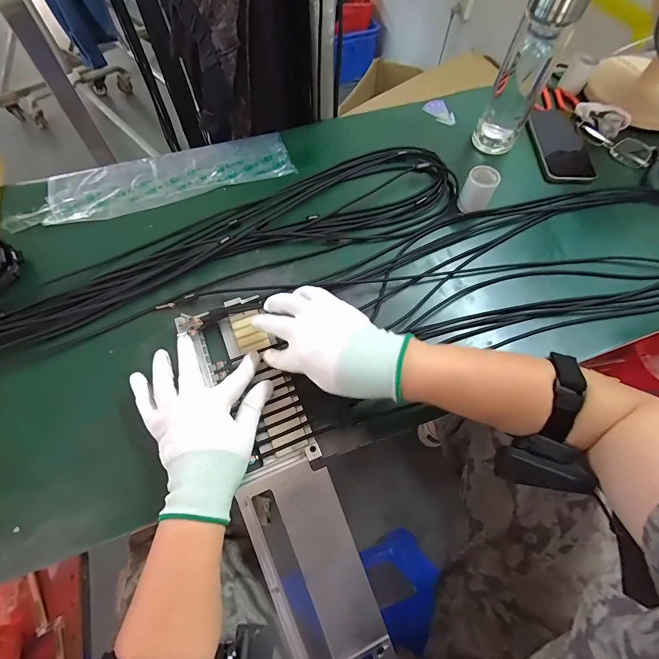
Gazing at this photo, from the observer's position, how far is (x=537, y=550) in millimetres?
352

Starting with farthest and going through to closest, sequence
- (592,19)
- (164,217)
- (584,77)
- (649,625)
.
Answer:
(592,19) → (584,77) → (164,217) → (649,625)

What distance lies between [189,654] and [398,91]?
1.656 meters

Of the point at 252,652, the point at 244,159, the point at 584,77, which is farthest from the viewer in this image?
the point at 584,77

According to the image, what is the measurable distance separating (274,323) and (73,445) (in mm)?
234

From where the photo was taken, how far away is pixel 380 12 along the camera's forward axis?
66.12 inches

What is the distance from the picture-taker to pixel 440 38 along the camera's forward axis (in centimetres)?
145.1

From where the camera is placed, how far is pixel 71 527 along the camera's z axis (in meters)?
0.313

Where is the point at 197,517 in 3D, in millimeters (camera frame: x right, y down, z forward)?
(-104, 149, 280)

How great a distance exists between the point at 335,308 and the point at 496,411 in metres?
0.172

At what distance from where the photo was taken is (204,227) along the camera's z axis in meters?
0.479

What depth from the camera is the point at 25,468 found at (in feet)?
1.120

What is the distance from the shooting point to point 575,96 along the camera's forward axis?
0.615 meters

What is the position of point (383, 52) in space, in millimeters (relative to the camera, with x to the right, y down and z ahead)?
(275, -1411, 1808)

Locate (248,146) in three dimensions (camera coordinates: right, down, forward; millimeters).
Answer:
(-126, -284, 552)

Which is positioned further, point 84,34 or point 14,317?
point 84,34

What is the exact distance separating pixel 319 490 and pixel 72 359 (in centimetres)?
30.5

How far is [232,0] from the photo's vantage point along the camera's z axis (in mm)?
419

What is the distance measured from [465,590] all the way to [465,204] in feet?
1.554

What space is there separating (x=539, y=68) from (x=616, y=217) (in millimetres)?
225

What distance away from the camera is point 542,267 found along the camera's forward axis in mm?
468

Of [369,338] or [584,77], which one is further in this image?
[584,77]
